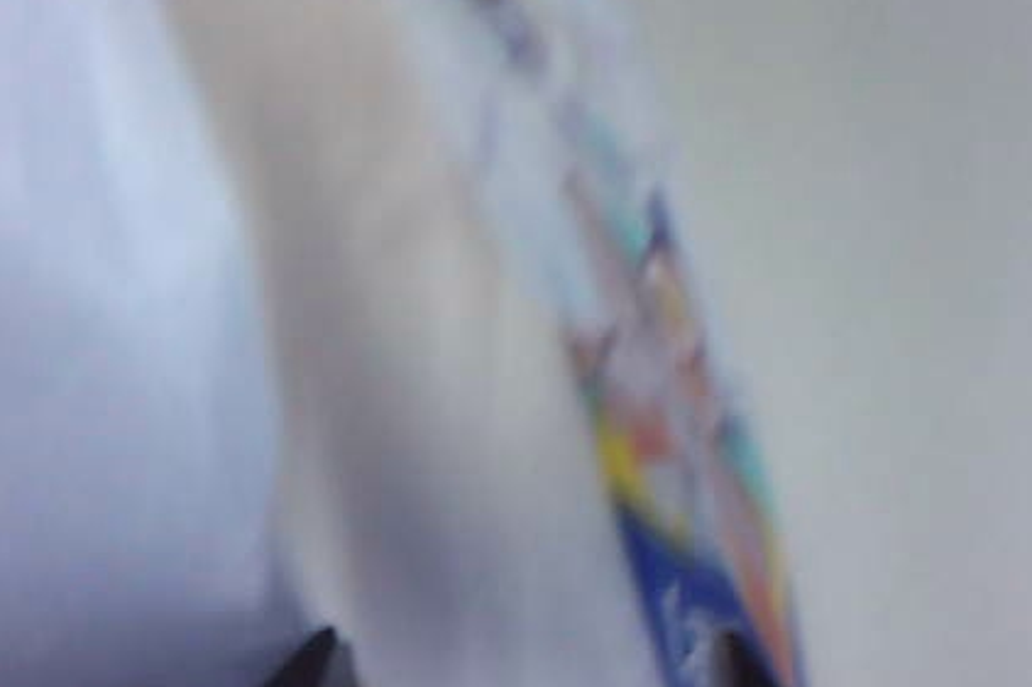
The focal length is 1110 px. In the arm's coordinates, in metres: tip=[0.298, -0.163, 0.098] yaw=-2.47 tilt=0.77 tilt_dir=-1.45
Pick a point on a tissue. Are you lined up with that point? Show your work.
Tissue: at (372, 348)
Spot straight below the gripper: (338, 518)
Error right in the picture ~ 0.004 m
Error up in the picture ~ 0.024 m
Picture right, in the arm's axes = (cos(yaw), sin(yaw)) = (cos(-2.47), sin(-2.47)) = (-0.783, -0.622)
Picture up, in the arm's axes = (-sin(yaw), cos(yaw)) = (0.622, -0.783)
Move = error right * picture right + error up * picture up = 0.004 * (-0.783, -0.622) + 0.024 * (0.622, -0.783) = (0.012, -0.021) m
Target = tip + move = (0.298, -0.163) + (0.012, -0.021) = (0.310, -0.184) m
Distance to move = sqrt(0.012**2 + (-0.021)**2) = 0.024 m
Lined up (within 0.02 m)? 0.024 >= 0.02, so no
